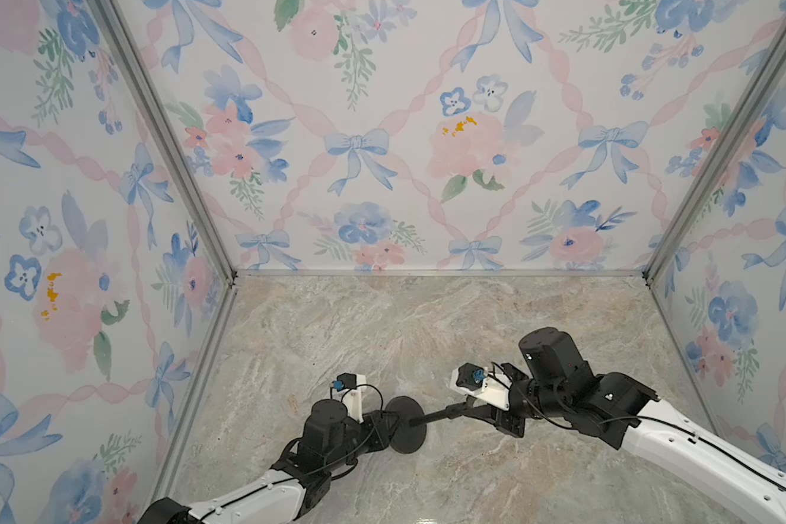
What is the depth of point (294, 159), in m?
1.010
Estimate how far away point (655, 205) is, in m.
1.099
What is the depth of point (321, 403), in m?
0.705
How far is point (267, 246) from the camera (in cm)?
119.9
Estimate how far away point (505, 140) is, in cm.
97.5
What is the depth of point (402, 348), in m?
1.079
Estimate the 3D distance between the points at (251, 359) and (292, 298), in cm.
20.5
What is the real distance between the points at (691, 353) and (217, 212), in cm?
123.9
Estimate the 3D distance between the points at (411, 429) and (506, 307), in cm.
46.0
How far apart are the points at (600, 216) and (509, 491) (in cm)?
71.7
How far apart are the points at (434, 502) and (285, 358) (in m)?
0.483
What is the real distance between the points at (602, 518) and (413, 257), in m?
0.764
